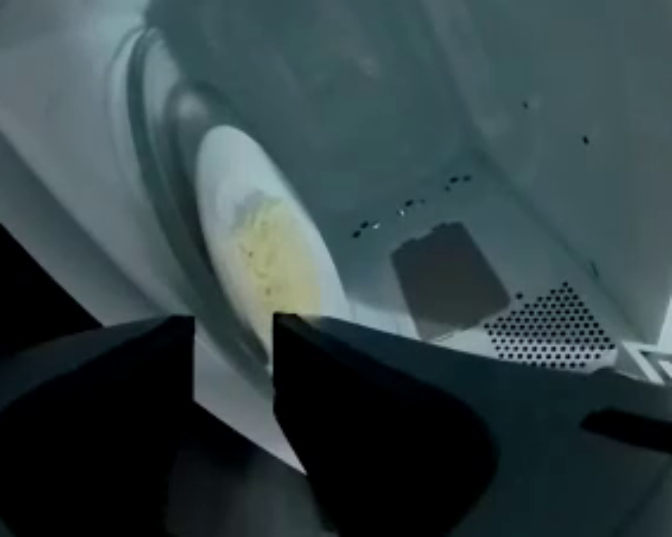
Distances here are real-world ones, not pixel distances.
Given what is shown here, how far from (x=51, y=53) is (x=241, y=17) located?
8.52 inches

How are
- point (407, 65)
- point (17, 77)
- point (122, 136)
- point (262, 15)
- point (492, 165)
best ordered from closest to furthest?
point (17, 77), point (122, 136), point (262, 15), point (407, 65), point (492, 165)

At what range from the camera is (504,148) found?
32.2 cm

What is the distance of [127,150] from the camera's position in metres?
0.114

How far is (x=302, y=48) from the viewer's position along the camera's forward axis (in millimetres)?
275

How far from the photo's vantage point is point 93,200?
0.330 ft

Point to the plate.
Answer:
[260, 229]

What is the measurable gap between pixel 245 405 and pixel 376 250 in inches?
9.39

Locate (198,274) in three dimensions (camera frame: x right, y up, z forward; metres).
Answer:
(-0.054, -0.004, 0.141)

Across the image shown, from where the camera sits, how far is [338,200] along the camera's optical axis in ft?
1.294

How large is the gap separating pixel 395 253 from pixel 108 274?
28.5 cm

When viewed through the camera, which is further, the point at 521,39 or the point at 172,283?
the point at 521,39

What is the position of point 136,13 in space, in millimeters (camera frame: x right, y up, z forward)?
(-102, 130, 136)

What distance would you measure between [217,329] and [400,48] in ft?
0.941

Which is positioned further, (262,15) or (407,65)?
(407,65)

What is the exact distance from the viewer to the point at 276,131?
1.053 feet

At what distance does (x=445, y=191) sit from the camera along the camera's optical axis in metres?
0.382

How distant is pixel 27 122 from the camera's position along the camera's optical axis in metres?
0.077
